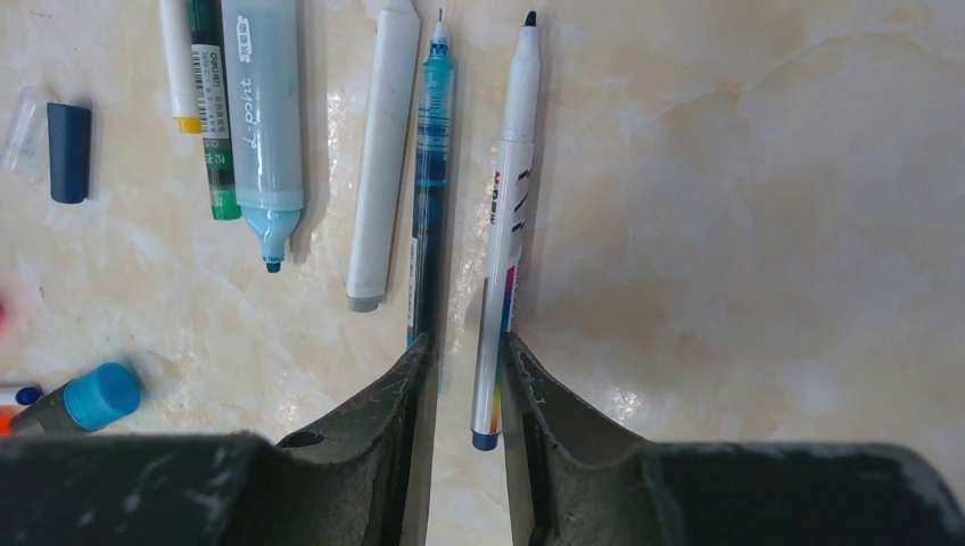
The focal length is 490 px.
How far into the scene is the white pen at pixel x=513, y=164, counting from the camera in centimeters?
13.7
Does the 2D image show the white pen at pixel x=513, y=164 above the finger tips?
yes
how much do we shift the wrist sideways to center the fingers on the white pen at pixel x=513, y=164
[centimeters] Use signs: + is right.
1.3
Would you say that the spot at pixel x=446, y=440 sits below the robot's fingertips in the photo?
yes
